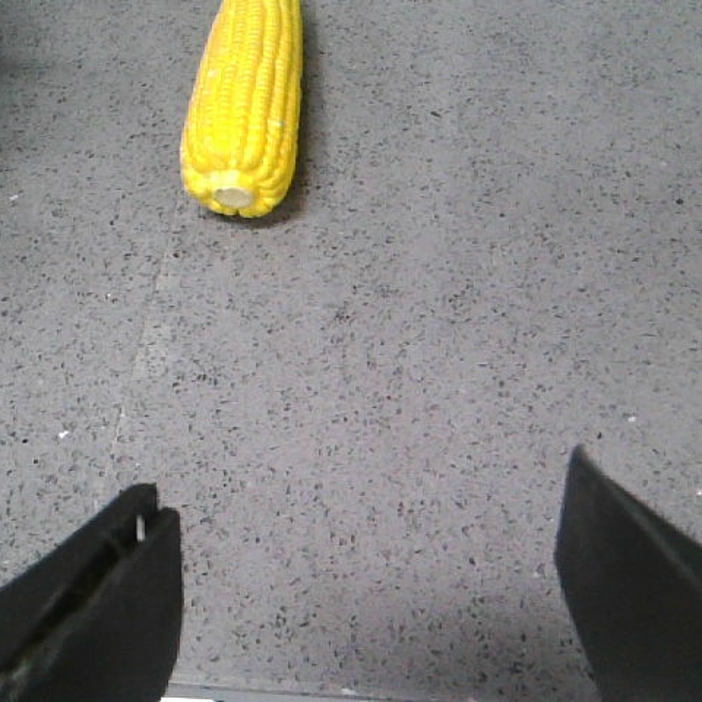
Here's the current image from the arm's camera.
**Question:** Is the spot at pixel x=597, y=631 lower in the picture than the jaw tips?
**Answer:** yes

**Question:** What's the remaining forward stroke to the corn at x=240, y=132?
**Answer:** about 0.223 meters

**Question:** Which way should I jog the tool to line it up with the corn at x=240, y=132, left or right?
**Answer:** left

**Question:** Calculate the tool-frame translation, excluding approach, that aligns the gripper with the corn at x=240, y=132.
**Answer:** left: 0.052 meters, up: 0.043 meters

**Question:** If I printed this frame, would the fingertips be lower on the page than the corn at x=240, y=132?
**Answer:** yes

